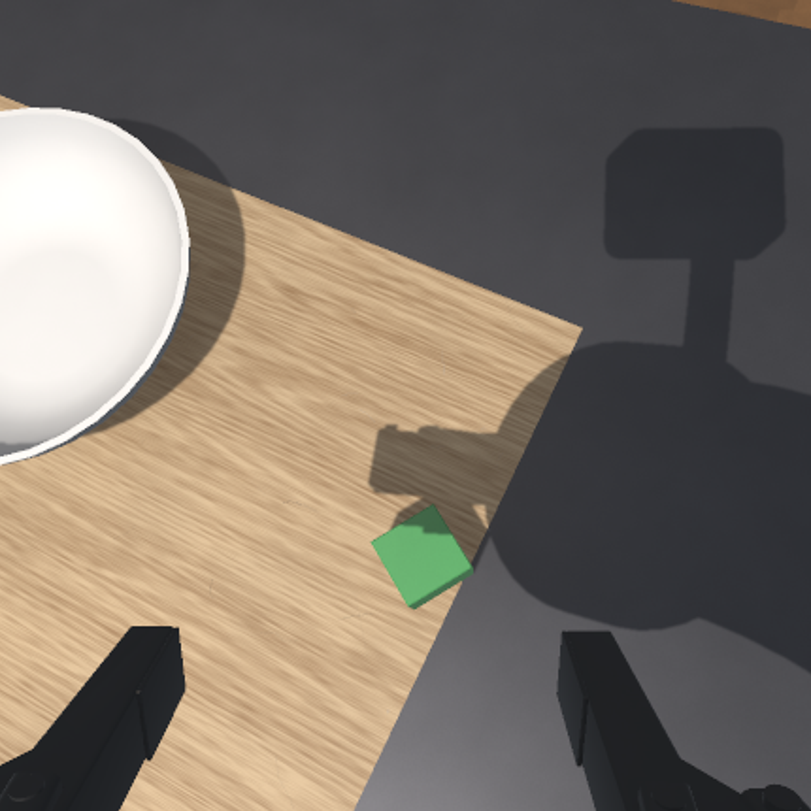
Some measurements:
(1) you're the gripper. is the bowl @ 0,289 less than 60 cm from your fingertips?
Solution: Yep.
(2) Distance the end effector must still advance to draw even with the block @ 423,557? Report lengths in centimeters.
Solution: Approx. 9.8 cm.
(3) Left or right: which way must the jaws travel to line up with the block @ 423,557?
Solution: Right.
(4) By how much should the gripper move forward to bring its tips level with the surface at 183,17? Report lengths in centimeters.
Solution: Approx. 27.7 cm.
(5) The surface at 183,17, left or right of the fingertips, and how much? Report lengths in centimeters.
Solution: Left 10.8 cm.
